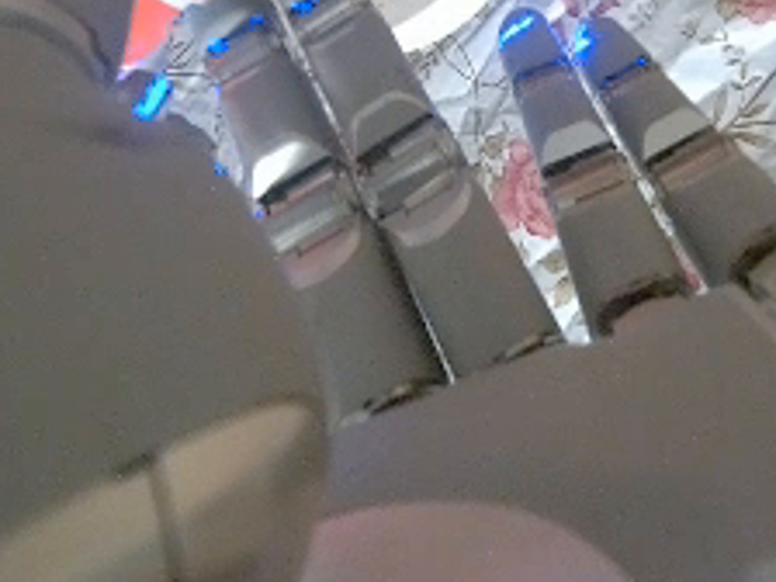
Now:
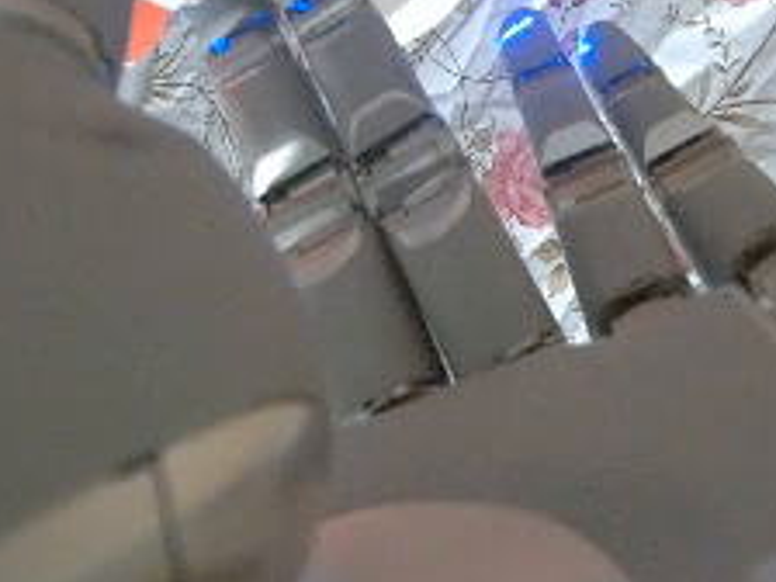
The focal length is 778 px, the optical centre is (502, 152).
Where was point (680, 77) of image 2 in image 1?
[694, 92]
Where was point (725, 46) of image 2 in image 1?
[743, 65]
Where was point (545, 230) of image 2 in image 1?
[552, 238]
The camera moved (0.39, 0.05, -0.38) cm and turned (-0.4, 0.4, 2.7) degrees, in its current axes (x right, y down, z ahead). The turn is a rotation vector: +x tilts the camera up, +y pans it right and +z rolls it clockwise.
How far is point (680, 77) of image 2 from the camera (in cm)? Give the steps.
Match in image 1: (694, 92)
Lens distortion: small
Without the rotation = (694, 92) rotated by (0.4, -0.4, -2.7) degrees = (685, 78)
Parallax in x = 685 - 680 = 5 px, too small to triangulate
Depth by eye ≈ 55.9 cm
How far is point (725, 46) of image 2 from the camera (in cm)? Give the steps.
Match in image 1: (743, 65)
Lens distortion: small, but non-square pixels can throw off triangulation
Depth by eye ≈ 54.5 cm
